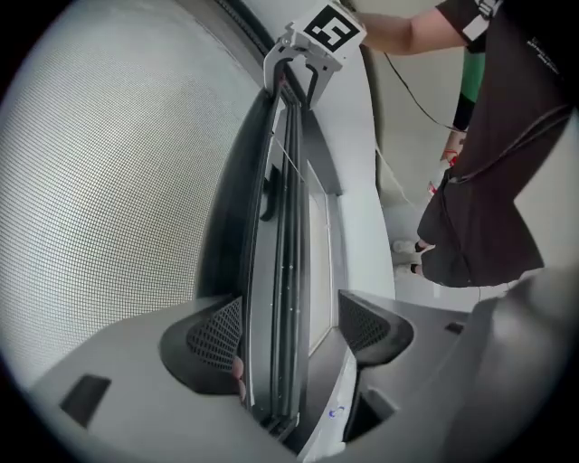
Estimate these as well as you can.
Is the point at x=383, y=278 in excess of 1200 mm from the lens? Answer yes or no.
No.
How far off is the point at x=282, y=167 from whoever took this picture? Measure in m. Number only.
0.260
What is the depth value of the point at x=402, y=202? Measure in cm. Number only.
91.7
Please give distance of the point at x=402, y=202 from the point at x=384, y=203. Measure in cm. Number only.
15.2
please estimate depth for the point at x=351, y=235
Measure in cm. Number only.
81.7
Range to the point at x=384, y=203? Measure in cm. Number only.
102.6
